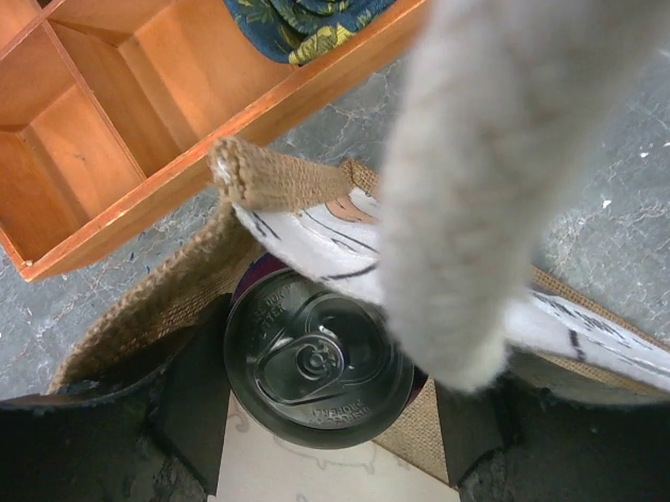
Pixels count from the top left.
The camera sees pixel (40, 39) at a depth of 19 centimeters.
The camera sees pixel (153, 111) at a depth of 22 centimeters.
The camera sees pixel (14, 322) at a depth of 28 centimeters.
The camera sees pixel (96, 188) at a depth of 24 centimeters.
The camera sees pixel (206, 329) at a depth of 11 centimeters.
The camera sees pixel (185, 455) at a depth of 8 centimeters.
